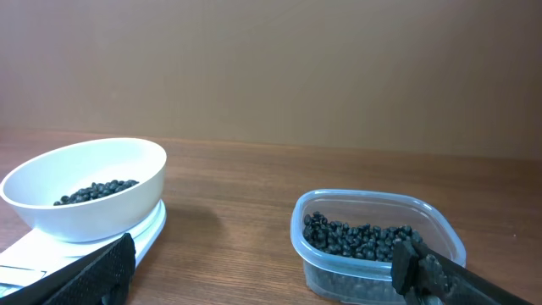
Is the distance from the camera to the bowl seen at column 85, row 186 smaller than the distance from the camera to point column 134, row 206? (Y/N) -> N
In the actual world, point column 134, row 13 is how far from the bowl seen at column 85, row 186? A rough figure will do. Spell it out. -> fifteen inches
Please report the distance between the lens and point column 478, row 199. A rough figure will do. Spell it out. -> eighteen inches
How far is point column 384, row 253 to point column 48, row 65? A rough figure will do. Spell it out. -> thirty-one inches
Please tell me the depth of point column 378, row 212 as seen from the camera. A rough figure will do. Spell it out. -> thirteen inches
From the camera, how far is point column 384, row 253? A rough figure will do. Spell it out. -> twelve inches
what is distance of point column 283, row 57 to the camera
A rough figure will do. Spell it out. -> twenty-two inches
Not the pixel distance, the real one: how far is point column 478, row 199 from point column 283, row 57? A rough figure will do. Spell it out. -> seventeen inches
